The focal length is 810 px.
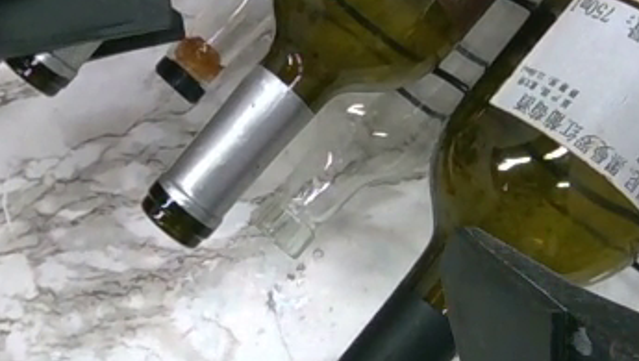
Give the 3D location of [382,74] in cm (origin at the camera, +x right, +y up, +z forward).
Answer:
(2.2, 3.8, 28.7)

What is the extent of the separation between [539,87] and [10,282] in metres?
0.350

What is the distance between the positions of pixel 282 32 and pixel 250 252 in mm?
180

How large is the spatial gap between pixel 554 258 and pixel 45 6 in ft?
0.635

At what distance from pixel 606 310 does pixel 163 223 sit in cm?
20.2

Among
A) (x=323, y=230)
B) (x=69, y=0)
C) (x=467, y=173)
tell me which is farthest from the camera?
(x=323, y=230)

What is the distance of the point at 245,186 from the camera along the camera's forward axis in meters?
0.291

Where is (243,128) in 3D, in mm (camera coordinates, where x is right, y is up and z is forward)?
(-28, 19, 285)

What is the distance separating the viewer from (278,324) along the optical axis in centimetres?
42.9

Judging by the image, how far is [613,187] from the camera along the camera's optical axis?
0.777ft

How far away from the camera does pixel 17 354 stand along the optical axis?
0.461m

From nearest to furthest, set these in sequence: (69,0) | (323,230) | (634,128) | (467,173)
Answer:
(634,128)
(467,173)
(69,0)
(323,230)

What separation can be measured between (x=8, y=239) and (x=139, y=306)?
9.9 centimetres

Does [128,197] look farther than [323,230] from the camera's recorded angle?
Yes

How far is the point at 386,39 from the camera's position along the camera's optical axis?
27.7 centimetres

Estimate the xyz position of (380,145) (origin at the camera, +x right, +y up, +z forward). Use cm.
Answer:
(3.1, 1.9, 43.4)

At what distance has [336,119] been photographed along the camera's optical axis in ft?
1.452

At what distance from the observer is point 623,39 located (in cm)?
23.9

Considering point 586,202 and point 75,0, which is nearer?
point 586,202

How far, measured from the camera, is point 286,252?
1.429ft

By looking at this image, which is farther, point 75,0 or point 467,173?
point 75,0

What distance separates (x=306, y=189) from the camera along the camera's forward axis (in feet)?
1.442

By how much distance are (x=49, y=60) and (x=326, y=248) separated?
0.186 metres
